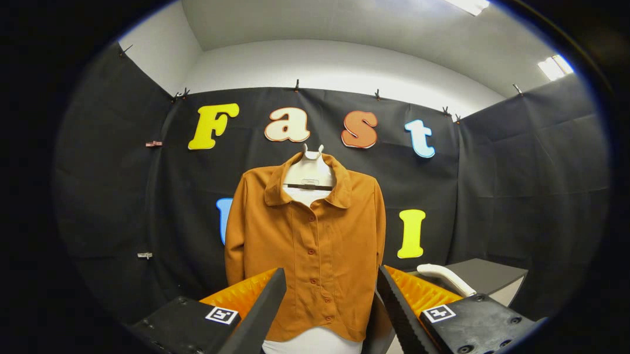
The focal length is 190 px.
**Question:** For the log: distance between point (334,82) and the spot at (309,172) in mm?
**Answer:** Approximately 991 mm

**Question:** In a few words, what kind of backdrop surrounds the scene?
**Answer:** Black fabric curtains

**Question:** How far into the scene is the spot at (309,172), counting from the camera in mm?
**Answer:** Approximately 513 mm

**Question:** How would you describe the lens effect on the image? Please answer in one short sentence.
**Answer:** The image has strong fisheye distortion with dark, rounded edges.

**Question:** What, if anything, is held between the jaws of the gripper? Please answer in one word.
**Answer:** Nothing

